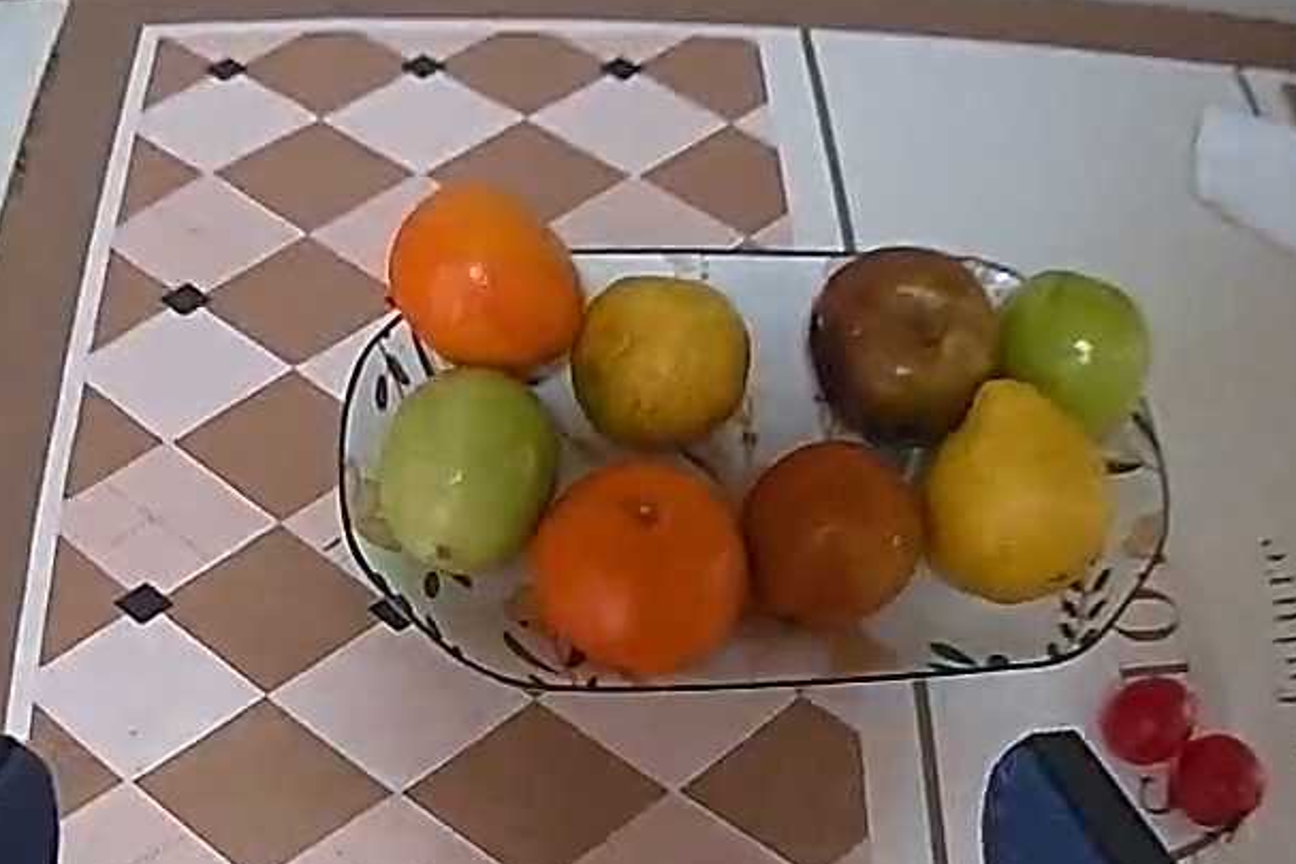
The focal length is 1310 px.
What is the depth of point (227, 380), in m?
0.456
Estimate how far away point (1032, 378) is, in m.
0.404
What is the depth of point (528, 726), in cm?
39.3
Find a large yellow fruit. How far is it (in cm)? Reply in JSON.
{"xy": [1019, 485], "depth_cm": 36.6}
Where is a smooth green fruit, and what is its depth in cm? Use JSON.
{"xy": [475, 457], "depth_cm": 37.6}
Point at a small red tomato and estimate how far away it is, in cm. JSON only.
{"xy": [1149, 717], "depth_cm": 37.2}
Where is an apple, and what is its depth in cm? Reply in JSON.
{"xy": [1079, 342], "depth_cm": 39.7}
